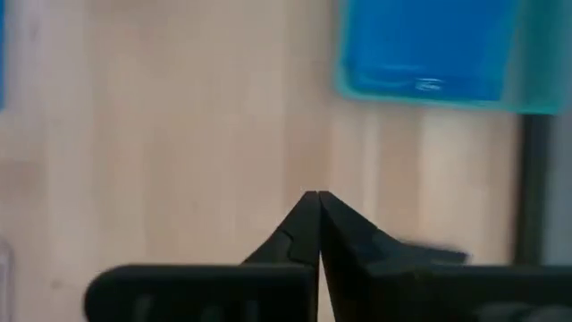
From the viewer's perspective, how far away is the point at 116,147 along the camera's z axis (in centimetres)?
28.1

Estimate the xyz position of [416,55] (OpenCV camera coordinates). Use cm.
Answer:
(12.9, -10.2, 28.0)

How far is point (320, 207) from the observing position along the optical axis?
8.8 cm

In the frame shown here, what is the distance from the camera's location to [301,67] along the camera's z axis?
0.949ft

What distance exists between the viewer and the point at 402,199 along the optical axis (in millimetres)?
302

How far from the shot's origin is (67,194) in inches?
11.00

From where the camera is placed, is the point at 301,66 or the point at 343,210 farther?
the point at 301,66

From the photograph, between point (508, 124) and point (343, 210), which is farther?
point (508, 124)

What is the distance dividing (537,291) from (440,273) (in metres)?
0.011

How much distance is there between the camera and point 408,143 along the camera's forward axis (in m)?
0.300

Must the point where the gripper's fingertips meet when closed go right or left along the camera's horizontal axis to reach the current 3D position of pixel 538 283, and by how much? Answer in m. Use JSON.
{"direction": "right", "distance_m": 0.019}

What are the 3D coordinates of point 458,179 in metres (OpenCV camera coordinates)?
(0.185, 0.021, 0.304)

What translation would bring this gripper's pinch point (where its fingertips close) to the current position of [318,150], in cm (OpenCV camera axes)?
(2.4, -2.7, 18.5)

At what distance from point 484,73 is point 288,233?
1.015ft

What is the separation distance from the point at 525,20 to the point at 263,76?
0.266 metres

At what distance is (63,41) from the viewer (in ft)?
0.903

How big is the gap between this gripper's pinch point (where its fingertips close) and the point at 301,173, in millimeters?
185

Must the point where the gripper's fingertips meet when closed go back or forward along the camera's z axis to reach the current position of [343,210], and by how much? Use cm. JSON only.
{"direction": "back", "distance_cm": 2.2}

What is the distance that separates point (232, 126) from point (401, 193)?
188mm

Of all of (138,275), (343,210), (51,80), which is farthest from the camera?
(51,80)

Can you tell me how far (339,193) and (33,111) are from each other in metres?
0.310

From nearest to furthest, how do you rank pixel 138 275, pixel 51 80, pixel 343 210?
pixel 138 275 → pixel 343 210 → pixel 51 80

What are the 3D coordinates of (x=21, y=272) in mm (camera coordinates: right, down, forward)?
(-256, 110, 279)

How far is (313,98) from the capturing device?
0.292m

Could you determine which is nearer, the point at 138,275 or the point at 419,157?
the point at 138,275

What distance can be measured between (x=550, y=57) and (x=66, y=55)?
453mm

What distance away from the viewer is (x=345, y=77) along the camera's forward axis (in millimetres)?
279
